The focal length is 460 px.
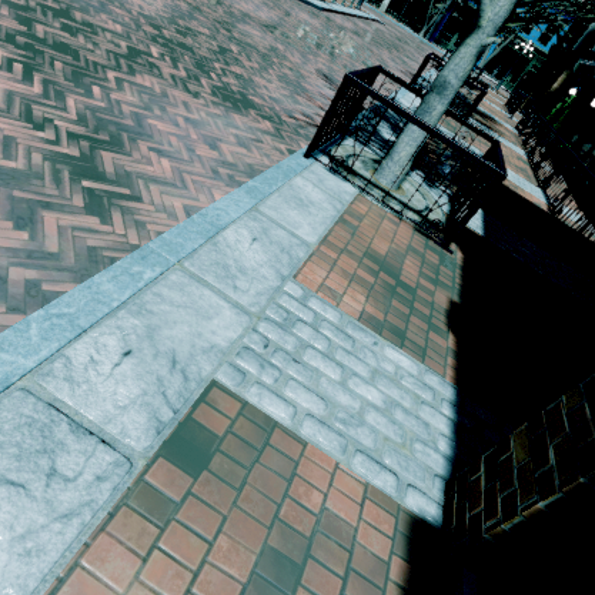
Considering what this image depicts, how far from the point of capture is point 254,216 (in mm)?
3935

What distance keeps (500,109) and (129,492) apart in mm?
26830

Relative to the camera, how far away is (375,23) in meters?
29.8

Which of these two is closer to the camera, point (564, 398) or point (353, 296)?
point (564, 398)

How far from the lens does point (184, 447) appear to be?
6.92 ft

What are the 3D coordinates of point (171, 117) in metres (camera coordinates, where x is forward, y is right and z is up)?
(4.96, -1.37, 1.95)

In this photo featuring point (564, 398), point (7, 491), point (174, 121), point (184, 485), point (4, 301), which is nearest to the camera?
point (7, 491)

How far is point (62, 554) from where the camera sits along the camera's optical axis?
5.16 feet

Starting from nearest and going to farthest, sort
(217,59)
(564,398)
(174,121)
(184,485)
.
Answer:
(184,485) → (564,398) → (174,121) → (217,59)

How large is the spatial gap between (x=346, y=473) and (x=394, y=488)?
29 centimetres

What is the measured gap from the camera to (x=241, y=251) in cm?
345

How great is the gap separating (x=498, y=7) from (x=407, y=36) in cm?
3516

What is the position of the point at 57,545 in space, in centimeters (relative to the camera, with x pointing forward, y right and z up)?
(159, -85, -88)

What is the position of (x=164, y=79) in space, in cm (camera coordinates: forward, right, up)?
(568, -166, 272)

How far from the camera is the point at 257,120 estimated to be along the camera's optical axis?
6.15 meters

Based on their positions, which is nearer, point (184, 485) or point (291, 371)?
point (184, 485)

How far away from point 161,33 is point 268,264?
5490 millimetres

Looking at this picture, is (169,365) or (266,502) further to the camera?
(169,365)

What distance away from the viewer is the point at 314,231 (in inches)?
167

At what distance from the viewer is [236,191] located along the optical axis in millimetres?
4068

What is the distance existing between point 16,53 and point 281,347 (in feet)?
13.2

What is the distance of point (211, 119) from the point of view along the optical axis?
545cm

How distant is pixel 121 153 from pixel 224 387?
8.38 ft
